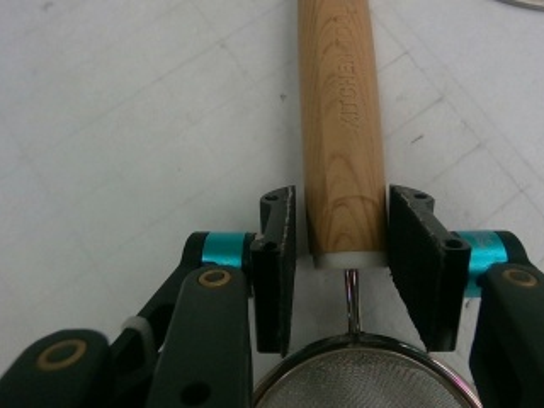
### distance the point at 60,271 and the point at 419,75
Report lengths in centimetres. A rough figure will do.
13 cm

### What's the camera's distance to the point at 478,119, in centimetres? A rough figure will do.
11 cm

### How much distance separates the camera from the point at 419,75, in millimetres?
118 mm

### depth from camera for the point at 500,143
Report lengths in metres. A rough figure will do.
0.11 m

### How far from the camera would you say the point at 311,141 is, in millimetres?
105 mm

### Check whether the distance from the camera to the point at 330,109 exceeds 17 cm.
no

